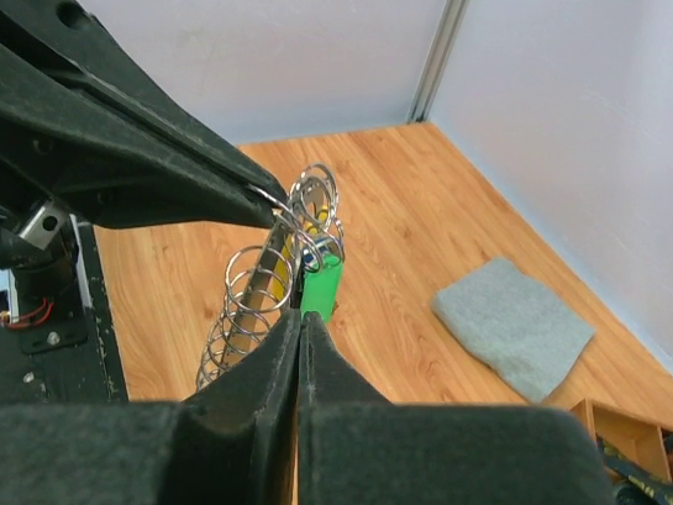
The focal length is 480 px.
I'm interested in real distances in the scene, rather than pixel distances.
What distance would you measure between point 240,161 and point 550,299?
682mm

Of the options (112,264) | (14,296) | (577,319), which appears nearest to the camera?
(14,296)

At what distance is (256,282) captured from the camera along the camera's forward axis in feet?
0.523

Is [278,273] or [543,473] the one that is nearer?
[543,473]

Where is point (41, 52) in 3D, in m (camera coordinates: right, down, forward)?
(-0.084, -0.057, 0.134)

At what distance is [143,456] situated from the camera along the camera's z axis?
3.1 cm

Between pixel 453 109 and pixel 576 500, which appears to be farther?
pixel 453 109

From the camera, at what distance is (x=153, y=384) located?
1.787 ft

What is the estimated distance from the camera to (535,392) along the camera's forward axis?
613mm

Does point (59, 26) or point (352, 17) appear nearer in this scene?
point (59, 26)

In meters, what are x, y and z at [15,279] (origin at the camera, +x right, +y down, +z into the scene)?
(-0.386, 0.033, 0.560)

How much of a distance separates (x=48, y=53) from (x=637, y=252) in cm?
79.6

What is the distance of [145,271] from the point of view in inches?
25.62

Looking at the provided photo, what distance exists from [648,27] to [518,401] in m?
0.527

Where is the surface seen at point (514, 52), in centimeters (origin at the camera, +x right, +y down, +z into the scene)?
(31.1, -35.0, 85.0)

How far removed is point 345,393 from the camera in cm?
8.3

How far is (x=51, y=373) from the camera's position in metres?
0.526

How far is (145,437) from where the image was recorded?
1.23 inches

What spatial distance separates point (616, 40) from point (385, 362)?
0.560 metres

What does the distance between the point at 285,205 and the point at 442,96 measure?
0.962 metres

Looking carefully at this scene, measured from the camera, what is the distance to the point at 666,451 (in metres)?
0.556

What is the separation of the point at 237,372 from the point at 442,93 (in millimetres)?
1033

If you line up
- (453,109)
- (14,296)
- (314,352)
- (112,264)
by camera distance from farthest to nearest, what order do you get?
(453,109) > (112,264) > (14,296) > (314,352)
